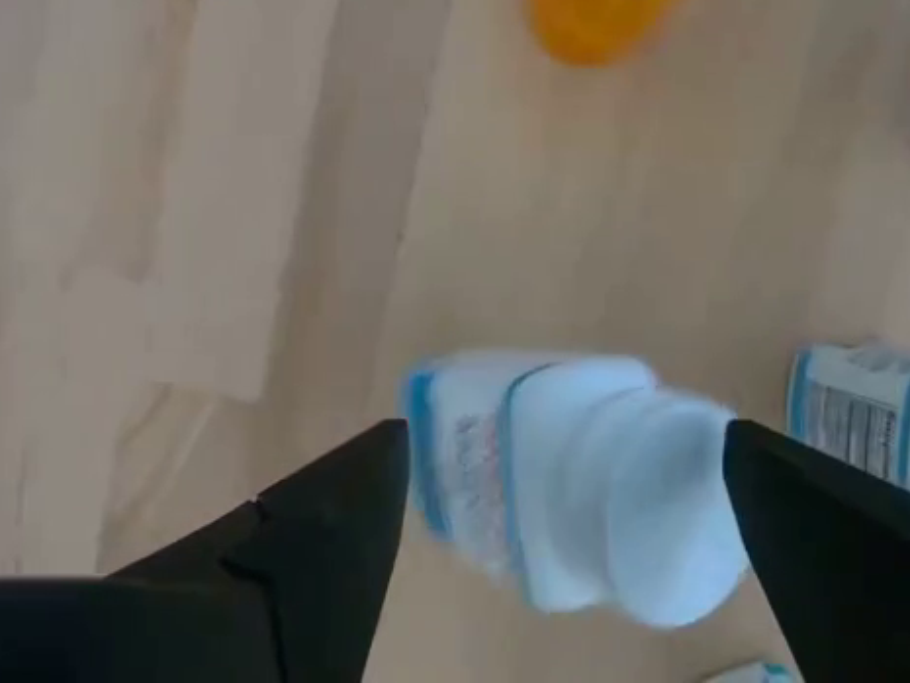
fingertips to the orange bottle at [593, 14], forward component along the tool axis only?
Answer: 3.8 in
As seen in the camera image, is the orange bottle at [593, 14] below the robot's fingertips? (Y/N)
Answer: N
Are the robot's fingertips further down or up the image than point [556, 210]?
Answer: down
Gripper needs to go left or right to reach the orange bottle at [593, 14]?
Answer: right
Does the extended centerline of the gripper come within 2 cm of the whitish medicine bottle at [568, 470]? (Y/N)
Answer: Y
